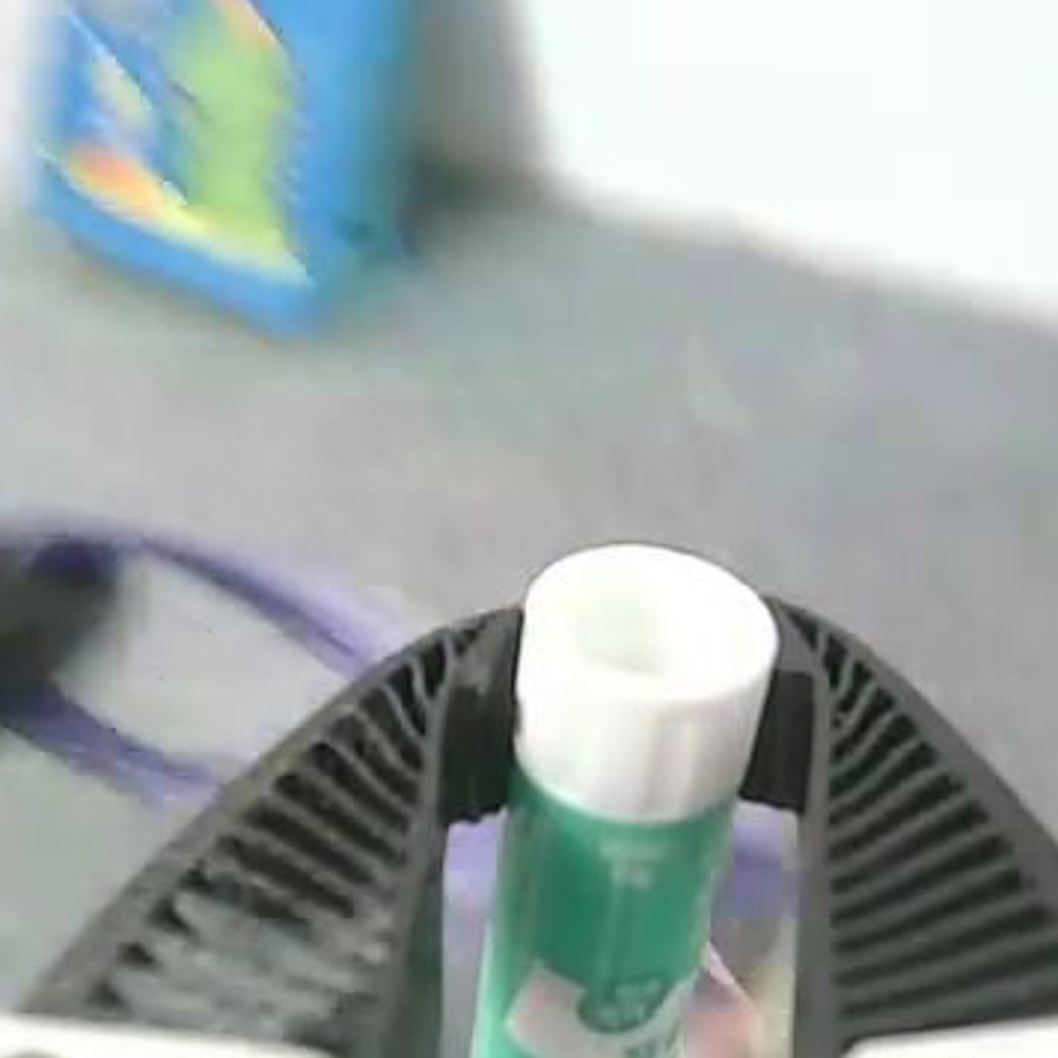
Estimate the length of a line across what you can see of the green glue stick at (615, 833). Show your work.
Actual size ≈ 2.0 cm
Edge pixels: (505, 820), (729, 848)
Apparent size = √((729 - 505)² + (848 - 820)²) = 226 px
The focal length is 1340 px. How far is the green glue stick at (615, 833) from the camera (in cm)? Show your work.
Distance = focal length × actual size / apparent size = 1340 × 2.0 / 226 = 11.9 cm
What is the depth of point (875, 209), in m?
0.585
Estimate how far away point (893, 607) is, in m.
0.448
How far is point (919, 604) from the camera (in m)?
0.448
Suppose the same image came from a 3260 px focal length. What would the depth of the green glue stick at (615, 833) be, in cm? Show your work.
Distance = focal length × actual size / apparent size = 3260 × 2.0 / 226 = 28.8 cm
